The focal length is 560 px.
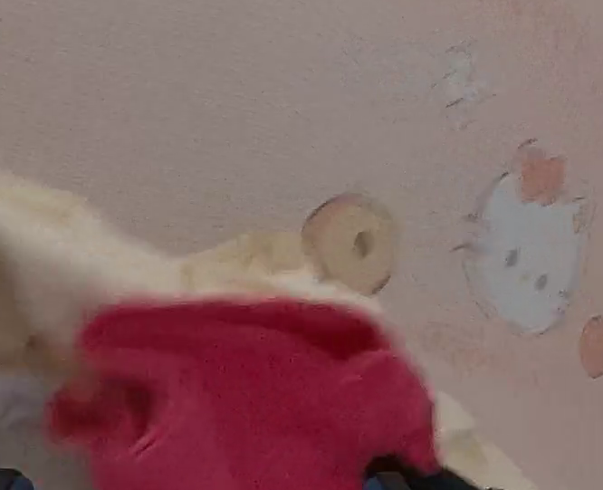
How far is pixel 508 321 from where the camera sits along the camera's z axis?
400mm

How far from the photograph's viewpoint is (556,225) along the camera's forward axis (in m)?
0.423

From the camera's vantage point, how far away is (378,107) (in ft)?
1.111

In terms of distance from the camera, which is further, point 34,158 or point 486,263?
point 486,263

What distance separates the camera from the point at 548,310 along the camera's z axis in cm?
42.2

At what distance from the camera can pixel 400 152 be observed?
350mm

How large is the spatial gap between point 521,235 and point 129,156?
292 mm

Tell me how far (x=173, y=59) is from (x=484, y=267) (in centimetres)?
25.3

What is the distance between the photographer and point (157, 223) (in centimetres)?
27.4

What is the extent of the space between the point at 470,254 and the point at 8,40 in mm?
318

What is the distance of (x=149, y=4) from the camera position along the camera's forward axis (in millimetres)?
267

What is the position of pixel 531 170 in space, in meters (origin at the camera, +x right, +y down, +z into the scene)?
(0.178, -0.061, 0.404)

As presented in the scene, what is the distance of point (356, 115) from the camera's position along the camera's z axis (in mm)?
332

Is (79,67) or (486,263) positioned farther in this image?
(486,263)

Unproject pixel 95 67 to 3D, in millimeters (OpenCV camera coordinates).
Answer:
(-100, -94, 261)

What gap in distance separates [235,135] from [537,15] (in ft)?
0.797

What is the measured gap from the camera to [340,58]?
1.054 feet

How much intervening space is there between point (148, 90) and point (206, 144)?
0.042 metres

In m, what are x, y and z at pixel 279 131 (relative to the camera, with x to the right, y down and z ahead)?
(-0.011, -0.063, 0.309)

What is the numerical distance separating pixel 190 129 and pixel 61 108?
0.068 meters
